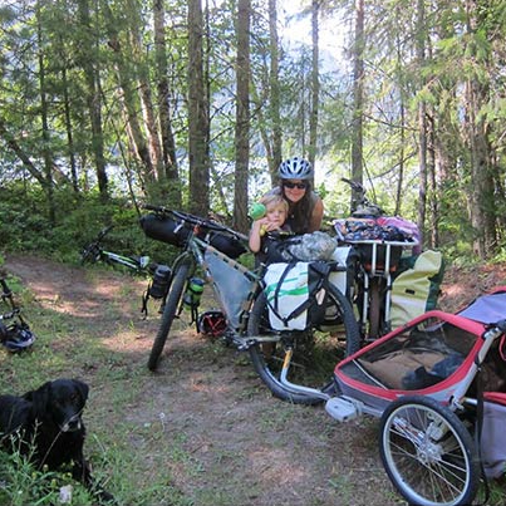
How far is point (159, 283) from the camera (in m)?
2.945
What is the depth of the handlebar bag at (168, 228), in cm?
300.2
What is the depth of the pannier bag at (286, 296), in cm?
258.6
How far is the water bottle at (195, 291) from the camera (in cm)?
295.1
